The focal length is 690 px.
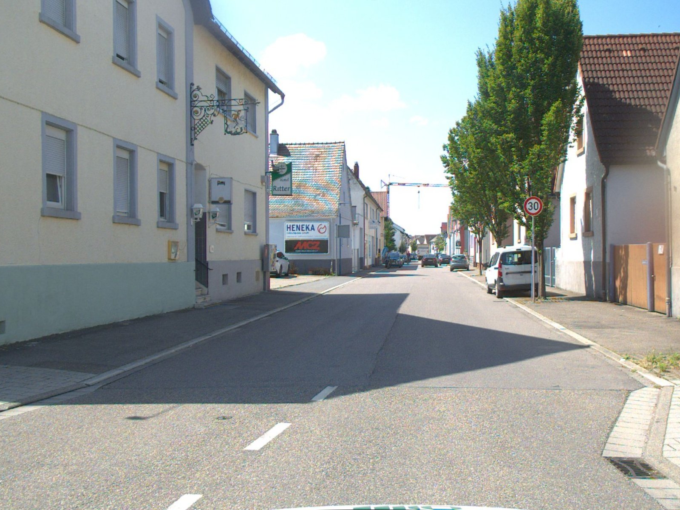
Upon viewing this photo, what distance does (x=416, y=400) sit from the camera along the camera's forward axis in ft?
24.0

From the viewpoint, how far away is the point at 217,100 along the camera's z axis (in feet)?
74.2

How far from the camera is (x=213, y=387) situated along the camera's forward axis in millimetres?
8340

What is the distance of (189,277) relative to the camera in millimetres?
19523

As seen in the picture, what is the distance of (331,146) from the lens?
5116cm

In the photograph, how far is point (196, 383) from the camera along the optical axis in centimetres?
874

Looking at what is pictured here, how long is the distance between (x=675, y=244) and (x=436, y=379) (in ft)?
32.3

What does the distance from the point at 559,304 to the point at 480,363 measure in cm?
1109

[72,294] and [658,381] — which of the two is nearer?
[658,381]

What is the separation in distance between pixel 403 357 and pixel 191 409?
4.02 metres

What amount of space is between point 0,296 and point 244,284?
1361 cm

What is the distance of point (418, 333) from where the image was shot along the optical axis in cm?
1344

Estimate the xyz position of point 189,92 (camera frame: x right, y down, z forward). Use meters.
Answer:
(-4.26, -4.40, 19.64)

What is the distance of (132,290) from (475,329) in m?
7.86

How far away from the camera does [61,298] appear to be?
519 inches

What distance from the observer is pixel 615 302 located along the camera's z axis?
65.2ft

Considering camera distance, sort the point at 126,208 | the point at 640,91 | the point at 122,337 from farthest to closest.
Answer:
the point at 640,91
the point at 126,208
the point at 122,337

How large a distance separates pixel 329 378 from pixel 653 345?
19.1ft

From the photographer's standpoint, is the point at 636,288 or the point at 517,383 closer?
the point at 517,383

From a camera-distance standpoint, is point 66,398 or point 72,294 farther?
point 72,294

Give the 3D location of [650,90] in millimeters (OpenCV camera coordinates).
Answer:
(10492, -5303, 22714)

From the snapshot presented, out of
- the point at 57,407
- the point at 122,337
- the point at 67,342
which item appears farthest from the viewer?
the point at 122,337

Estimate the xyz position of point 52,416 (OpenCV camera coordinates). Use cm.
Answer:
(-289, 155, 707)
